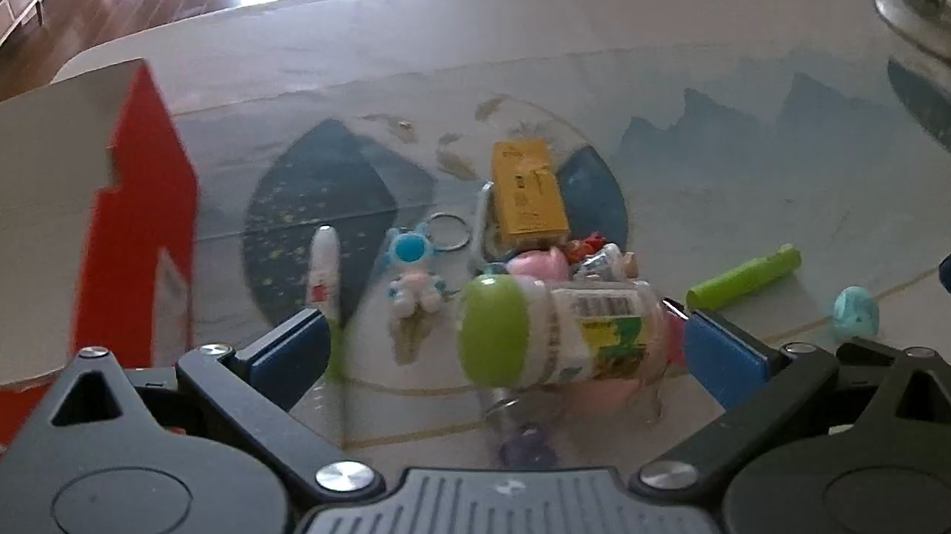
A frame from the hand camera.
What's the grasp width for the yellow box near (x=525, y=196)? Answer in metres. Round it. 0.04 metres
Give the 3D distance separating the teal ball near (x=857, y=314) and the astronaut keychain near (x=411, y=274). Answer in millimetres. 259 millimetres
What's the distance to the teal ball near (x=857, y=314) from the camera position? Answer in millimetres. 272 millimetres
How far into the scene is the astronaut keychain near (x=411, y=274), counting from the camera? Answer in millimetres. 297 millimetres
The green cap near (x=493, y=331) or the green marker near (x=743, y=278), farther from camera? The green marker
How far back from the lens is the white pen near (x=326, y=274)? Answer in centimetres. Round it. 29 centimetres
